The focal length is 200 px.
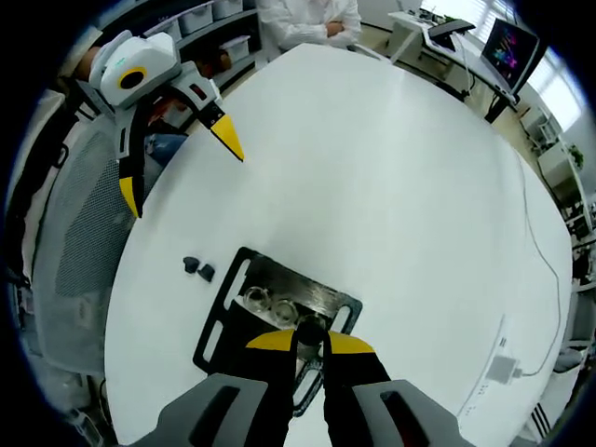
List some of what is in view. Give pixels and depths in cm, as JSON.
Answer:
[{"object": "dark stopper", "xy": [309, 330], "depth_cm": 11.7}]

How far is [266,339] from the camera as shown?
89 mm

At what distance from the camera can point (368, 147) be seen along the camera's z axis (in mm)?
232

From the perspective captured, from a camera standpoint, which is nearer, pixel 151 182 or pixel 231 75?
pixel 151 182

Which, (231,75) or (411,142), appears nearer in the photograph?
(411,142)

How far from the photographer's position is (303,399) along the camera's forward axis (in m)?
0.155

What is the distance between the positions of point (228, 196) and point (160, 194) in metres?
0.115

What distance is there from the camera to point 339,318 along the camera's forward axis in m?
0.178

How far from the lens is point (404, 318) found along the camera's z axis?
0.182 meters

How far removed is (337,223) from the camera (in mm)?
206

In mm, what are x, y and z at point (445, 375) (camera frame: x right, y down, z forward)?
(180, 182, 160)

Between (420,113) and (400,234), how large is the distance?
0.241 m

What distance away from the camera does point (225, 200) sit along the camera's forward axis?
0.212m

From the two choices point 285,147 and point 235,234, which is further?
point 285,147

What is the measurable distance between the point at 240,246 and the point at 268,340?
129mm

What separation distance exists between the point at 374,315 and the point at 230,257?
162 mm

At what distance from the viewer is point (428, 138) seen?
0.793ft

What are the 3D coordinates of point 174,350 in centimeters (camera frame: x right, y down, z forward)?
(-16.0, 13.8, 16.9)
